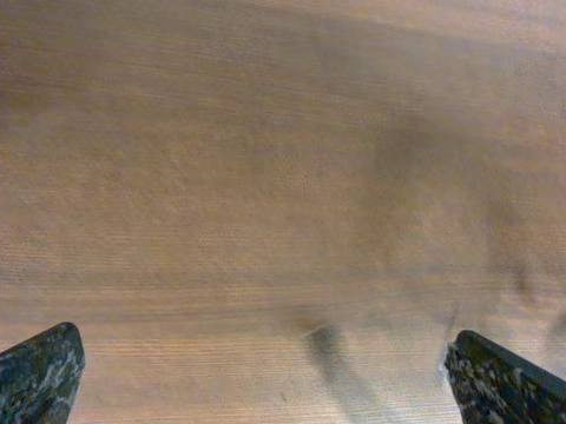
distance camera to the spot at (x=177, y=363): 265 mm
point-to-point distance the spot at (x=15, y=81)–the spot at (x=65, y=350): 273 mm
more distant: the spot at (x=15, y=81) or the spot at (x=1, y=368): the spot at (x=15, y=81)
farther item, the spot at (x=65, y=350) vs the spot at (x=242, y=357): the spot at (x=242, y=357)
the spot at (x=261, y=171) depth value: 307 mm
the spot at (x=185, y=32) distance from lens: 315 mm
